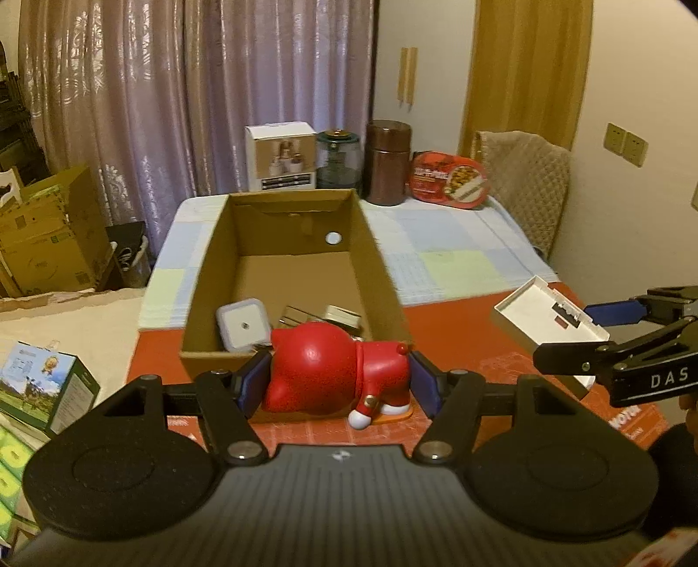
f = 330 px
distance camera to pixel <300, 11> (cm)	110
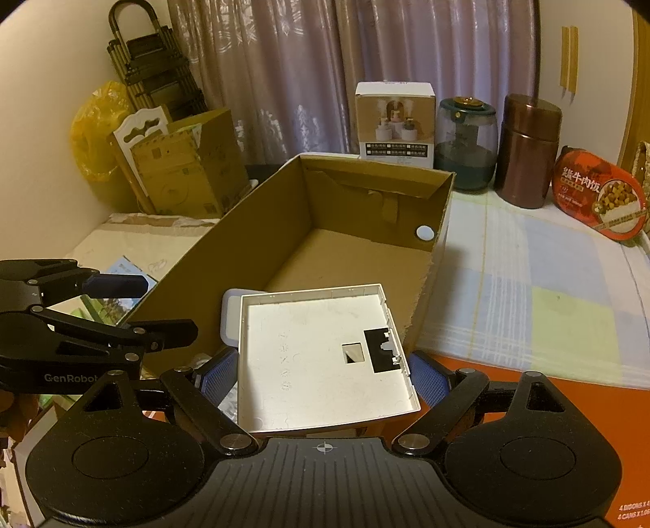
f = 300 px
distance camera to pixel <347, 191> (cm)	40
